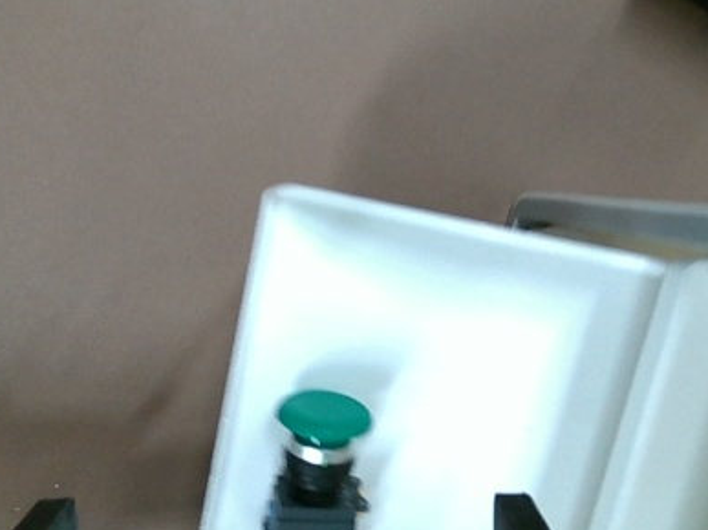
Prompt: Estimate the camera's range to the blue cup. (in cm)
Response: Not in view

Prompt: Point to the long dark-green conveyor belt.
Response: Long dark-green conveyor belt not found

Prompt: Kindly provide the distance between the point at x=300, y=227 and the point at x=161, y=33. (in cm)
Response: Roughly 15.0cm

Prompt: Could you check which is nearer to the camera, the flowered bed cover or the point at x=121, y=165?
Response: Not in view

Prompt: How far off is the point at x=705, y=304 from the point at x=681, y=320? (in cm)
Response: Roughly 1.1cm

